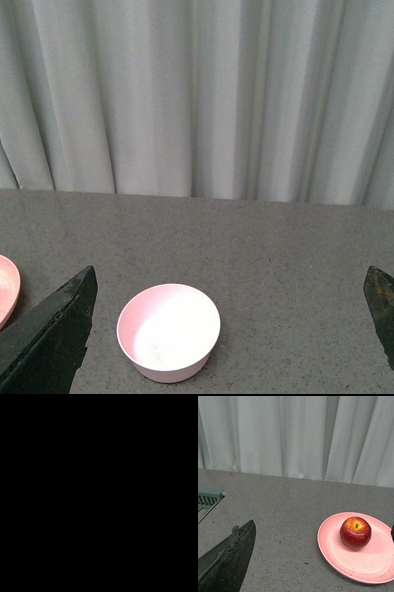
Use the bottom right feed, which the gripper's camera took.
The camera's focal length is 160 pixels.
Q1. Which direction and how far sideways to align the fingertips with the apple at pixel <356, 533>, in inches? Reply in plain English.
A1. For the fingers to line up with the apple at pixel <356, 533>, the hand should shift 4.3 in to the right.

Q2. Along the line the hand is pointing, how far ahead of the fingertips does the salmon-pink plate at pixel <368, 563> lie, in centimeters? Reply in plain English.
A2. The gripper's remaining advance to be level with the salmon-pink plate at pixel <368, 563> is 18.3 cm.

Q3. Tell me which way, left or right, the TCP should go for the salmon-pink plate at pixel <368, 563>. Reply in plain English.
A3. With the gripper as reference, the salmon-pink plate at pixel <368, 563> sits to the right.

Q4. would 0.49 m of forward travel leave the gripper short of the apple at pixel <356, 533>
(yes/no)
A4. no

